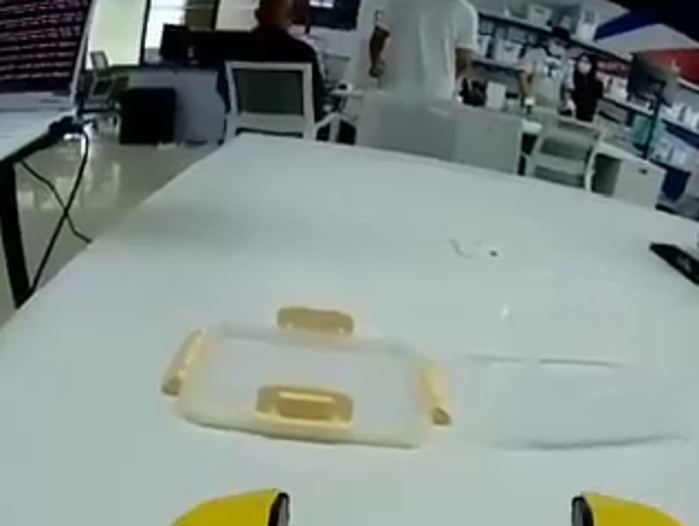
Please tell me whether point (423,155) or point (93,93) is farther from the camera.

point (93,93)

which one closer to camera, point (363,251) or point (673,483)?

point (673,483)

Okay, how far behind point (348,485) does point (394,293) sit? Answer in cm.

22.3

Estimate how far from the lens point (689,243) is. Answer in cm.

89.7

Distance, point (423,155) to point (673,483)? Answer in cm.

106.9

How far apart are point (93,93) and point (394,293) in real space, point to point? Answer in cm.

497.5

